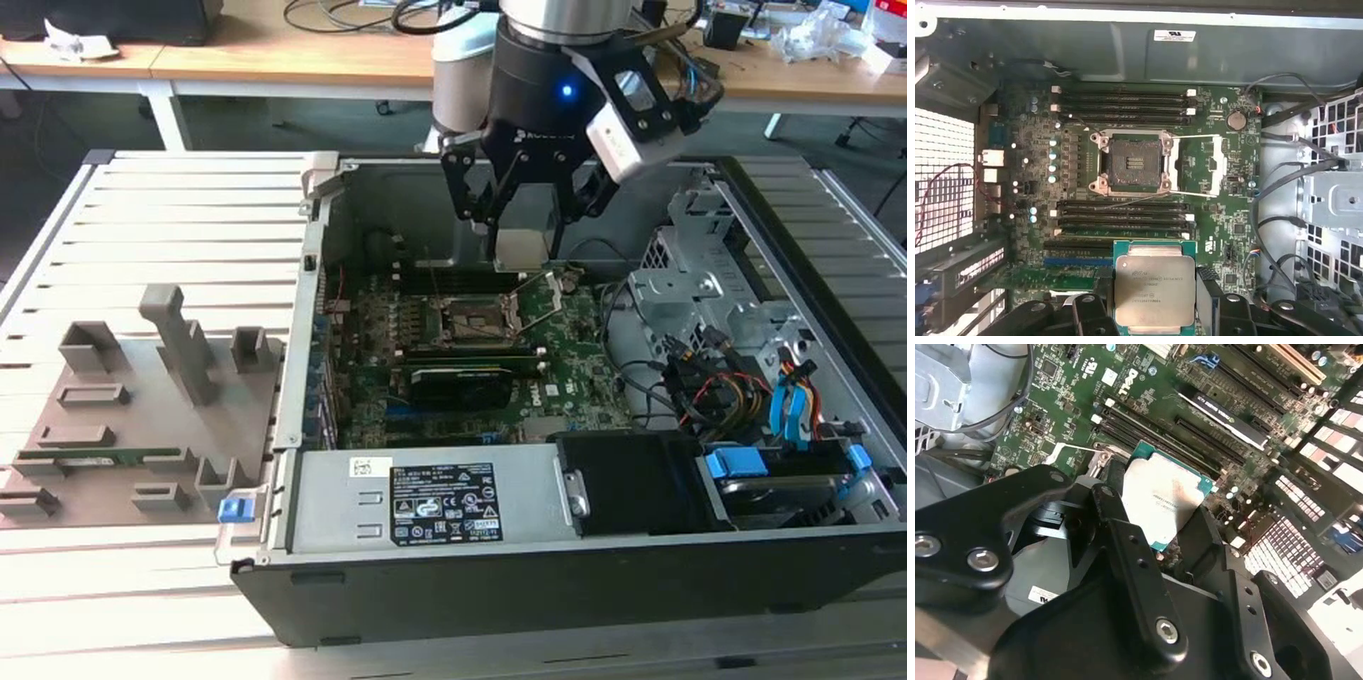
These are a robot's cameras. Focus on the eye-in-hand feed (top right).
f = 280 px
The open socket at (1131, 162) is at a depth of 31.5 cm.
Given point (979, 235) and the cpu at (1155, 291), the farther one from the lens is point (979, 235).
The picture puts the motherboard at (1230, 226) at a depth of 32.0 cm.
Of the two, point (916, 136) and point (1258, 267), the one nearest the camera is point (916, 136).
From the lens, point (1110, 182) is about 31.5 cm away.
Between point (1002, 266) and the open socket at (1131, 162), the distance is 17.9 cm.
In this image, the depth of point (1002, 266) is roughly 29.8 cm.
